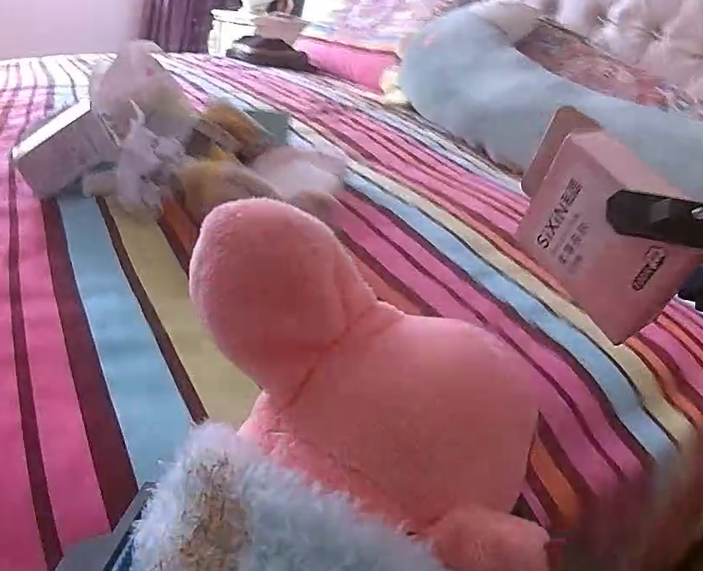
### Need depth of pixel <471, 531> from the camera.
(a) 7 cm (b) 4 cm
(a) 7 cm

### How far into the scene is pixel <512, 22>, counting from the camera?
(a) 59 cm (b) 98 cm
(b) 98 cm

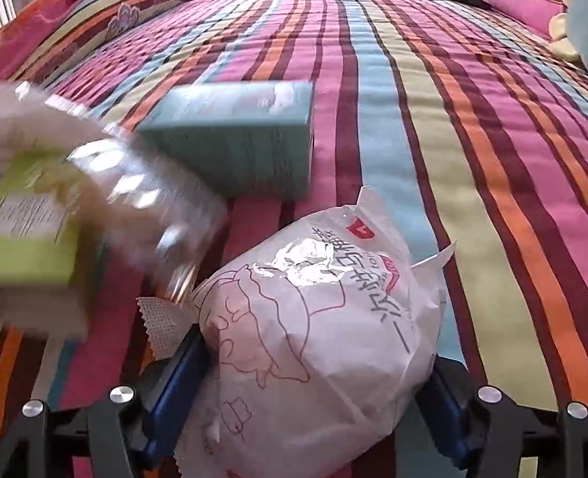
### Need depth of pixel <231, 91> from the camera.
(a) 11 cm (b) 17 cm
(b) 17 cm

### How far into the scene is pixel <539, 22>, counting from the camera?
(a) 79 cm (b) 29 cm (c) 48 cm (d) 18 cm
(c) 48 cm

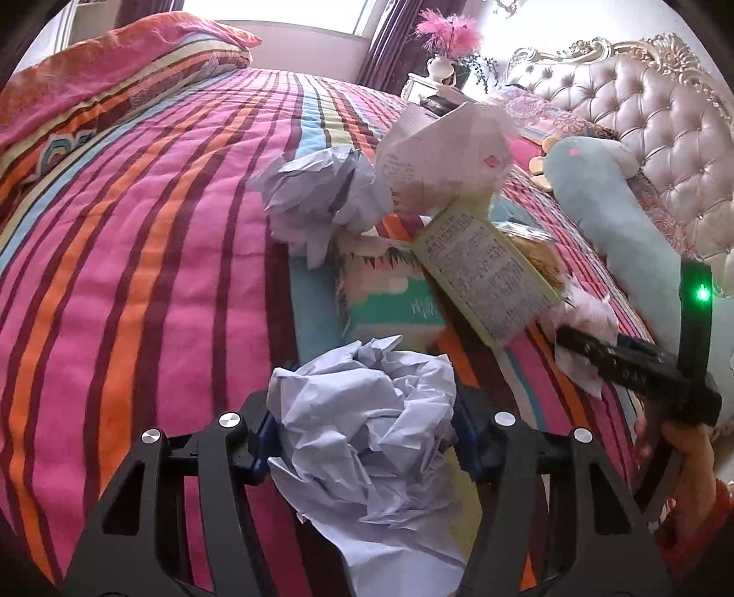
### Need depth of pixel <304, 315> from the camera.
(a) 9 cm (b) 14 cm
(b) 14 cm

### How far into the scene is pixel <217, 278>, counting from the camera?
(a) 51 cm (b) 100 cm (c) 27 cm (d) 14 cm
(d) 14 cm

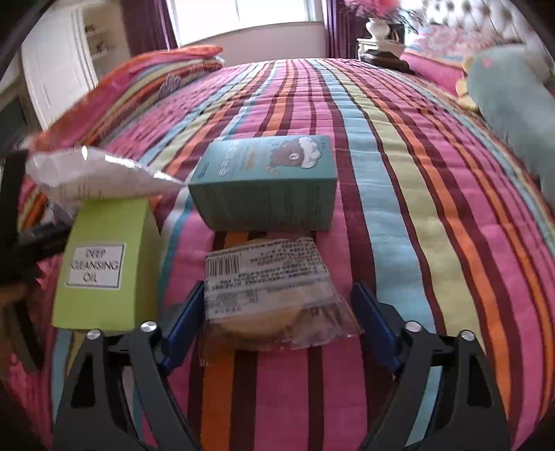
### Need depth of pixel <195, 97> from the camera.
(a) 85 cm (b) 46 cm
(b) 46 cm

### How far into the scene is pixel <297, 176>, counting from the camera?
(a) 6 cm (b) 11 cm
(b) 11 cm

